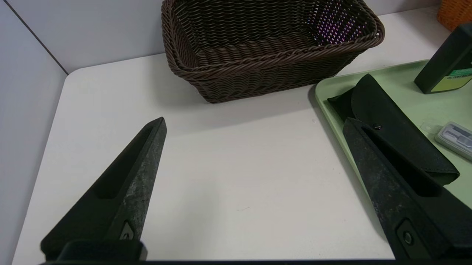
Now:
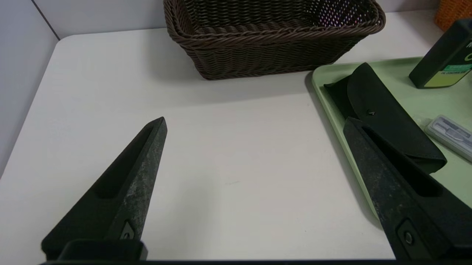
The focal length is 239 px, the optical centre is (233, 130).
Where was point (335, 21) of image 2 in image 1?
[334, 32]
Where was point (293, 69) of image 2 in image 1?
[295, 85]
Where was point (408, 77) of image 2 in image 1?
[414, 82]
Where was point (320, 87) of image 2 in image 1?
[324, 102]
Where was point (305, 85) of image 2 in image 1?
[309, 100]
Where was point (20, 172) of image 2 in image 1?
[41, 212]
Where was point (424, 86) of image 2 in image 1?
[431, 91]
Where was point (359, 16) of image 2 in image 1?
[357, 27]
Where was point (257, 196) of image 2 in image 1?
[269, 221]
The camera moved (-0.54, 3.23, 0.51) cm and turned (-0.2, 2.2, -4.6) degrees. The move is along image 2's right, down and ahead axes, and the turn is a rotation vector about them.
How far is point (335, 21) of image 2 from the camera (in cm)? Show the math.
Same point in image 1: (334, 32)
Lens distortion: small
With the camera's turn undone = (334, 32) rotated by (0.2, -2.2, 4.6) degrees = (331, 41)
Parallax in y = 41 - 21 = 20 px
Pixels from centre = 41 - 130 = -89 px
Depth = (focal length * move down - pixels from centre * move ahead) / parallax = (239 * 3.23 - (-89) * 0.51) / 20 = (771.97 - (-45.39)) / 20 = 817.36 / 20 = 40.9 cm
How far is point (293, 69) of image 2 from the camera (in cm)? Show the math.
Same point in image 1: (295, 85)
Lens distortion: small
With the camera's turn undone = (295, 85) rotated by (0.2, -2.2, 4.6) degrees = (289, 89)
Parallax in y = 89 - 69 = 20 px
Pixels from centre = 89 - 130 = -41 px
Depth = (focal length * move down - pixels from centre * move ahead) / parallax = (239 * 3.23 - (-41) * 0.51) / 20 = (771.97 - (-20.91)) / 20 = 792.88 / 20 = 39.6 cm
